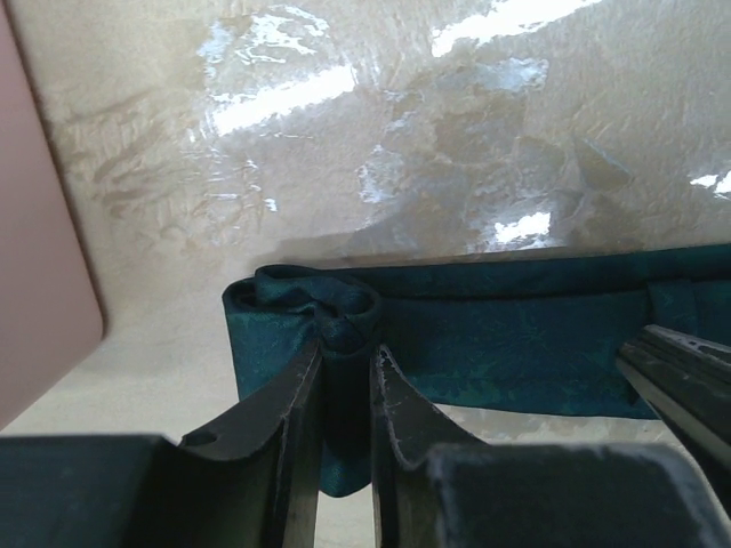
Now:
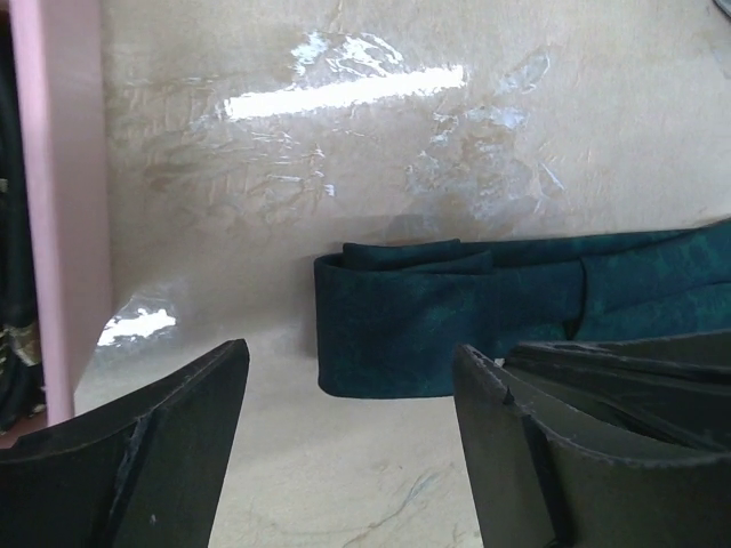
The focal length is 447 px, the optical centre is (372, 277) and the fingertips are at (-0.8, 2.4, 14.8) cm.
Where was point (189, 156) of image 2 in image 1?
[132, 183]
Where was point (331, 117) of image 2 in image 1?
[256, 120]
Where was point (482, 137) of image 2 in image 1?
[466, 113]
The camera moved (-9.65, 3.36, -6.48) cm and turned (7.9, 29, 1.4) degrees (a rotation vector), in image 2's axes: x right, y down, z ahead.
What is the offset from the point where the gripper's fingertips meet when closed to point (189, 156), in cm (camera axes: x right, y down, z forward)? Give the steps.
In image 1: (132, 183)
Lens distortion: small
With the camera's turn undone = (132, 183) rotated by (-7.9, -29, -1.4) degrees = (-310, 223)
Shift in x = -310 - 189 = -499 px
Pixels from centre = -310 - 372 = -682 px
Depth = (focal length * move right - pixels from centre * move ahead) / shift = (447 * (-9.65) - (-682) * (-6.48)) / (-499) = (-4313.55 - 4419.36) / (-499) = -8732.91 / (-499) = 17.5 cm
Right of the camera = (x - centre x) * depth / focal length = (189 - 372) * 17.5 / 447 = -7.2 cm
Down from the camera = (y - centre y) * depth / focal length = (156 - 277) * 17.5 / 447 = -4.7 cm
From the fingertips = (right, down, depth) - fingertips = (-7.2, -4.7, 17.5) - (-0.8, 2.4, 14.8) = (-6.4, -7.1, 2.7) cm
If I closed now, would that point be between the fingertips? no
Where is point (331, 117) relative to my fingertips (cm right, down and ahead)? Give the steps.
In image 1: (256, 120)
Lens distortion: small
With the camera's turn undone = (256, 120) rotated by (-7.9, -29, -1.4) degrees = (-44, 156)
Shift in x = -44 - 331 = -375 px
Pixels from centre = -44 - 372 = -416 px
Depth = (focal length * move right - pixels from centre * move ahead) / shift = (447 * (-9.65) - (-416) * (-6.48)) / (-375) = (-4313.55 - 2695.68) / (-375) = -7009.23 / (-375) = 18.7 cm
Right of the camera = (x - centre x) * depth / focal length = (331 - 372) * 18.7 / 447 = -1.7 cm
Down from the camera = (y - centre y) * depth / focal length = (117 - 277) * 18.7 / 447 = -6.7 cm
From the fingertips = (right, down, depth) - fingertips = (-1.7, -6.7, 18.7) - (-0.8, 2.4, 14.8) = (-0.9, -9.1, 3.9) cm
If I closed now, would that point be between the fingertips? no
